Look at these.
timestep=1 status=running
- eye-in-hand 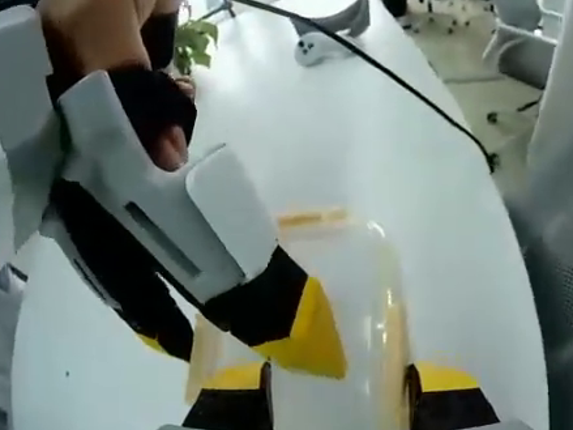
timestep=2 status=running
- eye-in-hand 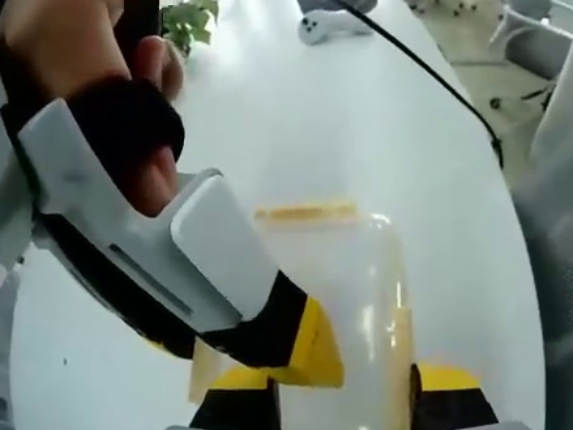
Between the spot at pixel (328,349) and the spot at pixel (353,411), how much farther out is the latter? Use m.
approx. 0.072 m
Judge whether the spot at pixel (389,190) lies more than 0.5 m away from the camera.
no
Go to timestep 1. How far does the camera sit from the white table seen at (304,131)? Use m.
approx. 0.342 m
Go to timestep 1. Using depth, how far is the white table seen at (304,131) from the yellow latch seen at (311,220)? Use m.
approx. 0.141 m
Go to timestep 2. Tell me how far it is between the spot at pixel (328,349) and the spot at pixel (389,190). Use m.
approx. 0.178 m
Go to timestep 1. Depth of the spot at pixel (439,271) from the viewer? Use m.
approx. 0.182 m
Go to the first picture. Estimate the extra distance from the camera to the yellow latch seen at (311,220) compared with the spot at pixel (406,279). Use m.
approx. 0.064 m
